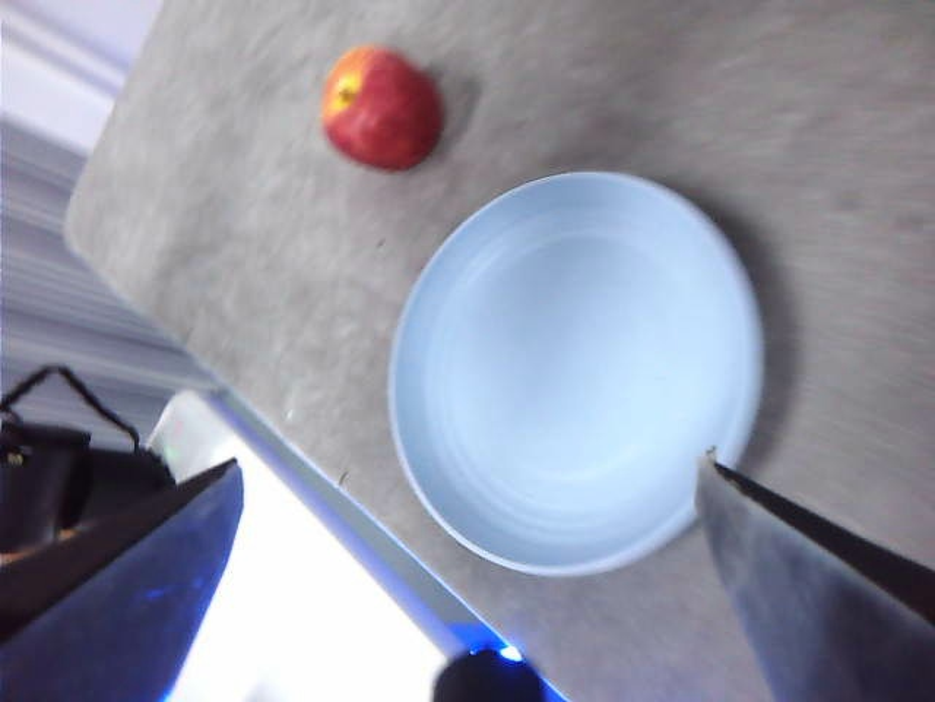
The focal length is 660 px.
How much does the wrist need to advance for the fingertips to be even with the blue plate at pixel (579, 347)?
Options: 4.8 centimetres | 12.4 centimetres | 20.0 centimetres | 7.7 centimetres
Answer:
20.0 centimetres
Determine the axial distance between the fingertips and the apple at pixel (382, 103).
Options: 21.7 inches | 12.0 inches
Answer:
12.0 inches
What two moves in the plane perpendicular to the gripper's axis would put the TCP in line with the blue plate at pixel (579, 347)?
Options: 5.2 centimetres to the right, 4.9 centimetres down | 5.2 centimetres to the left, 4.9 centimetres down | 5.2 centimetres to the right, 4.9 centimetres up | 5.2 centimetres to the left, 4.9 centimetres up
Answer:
5.2 centimetres to the right, 4.9 centimetres down
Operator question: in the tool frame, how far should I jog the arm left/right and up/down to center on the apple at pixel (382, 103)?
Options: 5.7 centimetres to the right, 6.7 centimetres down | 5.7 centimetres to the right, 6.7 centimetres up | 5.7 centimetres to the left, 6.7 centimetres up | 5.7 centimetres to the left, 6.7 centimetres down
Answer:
5.7 centimetres to the left, 6.7 centimetres up
